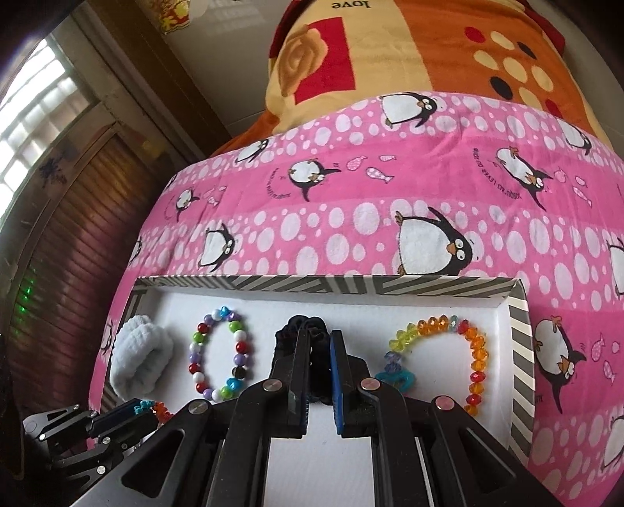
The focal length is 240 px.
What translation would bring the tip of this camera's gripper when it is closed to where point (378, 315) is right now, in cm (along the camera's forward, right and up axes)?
(1.1, 3.7, 1.3)

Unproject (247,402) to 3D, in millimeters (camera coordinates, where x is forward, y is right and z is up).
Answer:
(68, -22, -41)

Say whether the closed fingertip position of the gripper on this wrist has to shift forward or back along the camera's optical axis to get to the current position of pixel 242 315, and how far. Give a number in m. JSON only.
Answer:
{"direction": "forward", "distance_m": 0.047}

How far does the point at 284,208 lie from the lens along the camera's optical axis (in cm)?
19.9

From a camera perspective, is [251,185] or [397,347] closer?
[397,347]

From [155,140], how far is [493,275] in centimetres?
64.5

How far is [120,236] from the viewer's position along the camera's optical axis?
1.255 ft

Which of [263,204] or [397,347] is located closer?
[397,347]

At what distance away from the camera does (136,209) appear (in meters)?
0.408

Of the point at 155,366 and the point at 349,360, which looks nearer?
the point at 349,360

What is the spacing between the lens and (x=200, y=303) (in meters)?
0.199

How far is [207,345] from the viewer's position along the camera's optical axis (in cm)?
17.6

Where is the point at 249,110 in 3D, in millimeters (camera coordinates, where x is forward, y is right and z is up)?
(488, -167, 422)

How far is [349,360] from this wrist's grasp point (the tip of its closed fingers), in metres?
0.036

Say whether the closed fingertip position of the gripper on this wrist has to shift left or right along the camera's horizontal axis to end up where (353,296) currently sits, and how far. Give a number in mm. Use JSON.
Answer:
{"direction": "right", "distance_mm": 22}

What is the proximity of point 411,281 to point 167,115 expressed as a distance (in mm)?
621

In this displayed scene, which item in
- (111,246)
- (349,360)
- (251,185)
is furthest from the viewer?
(111,246)

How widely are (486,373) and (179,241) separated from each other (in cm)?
30.8

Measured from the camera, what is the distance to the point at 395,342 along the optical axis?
12.7 centimetres

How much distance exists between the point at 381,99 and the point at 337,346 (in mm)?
218

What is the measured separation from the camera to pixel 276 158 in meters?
0.240

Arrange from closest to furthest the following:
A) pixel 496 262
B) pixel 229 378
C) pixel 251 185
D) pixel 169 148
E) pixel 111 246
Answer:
pixel 496 262 → pixel 229 378 → pixel 251 185 → pixel 111 246 → pixel 169 148

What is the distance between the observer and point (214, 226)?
0.237 m

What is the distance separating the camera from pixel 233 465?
4.3cm

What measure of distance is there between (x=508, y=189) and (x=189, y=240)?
0.311 metres

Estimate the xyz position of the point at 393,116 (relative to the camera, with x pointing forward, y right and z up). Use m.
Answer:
(0.170, 0.070, 0.141)

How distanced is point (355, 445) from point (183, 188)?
37.0 cm
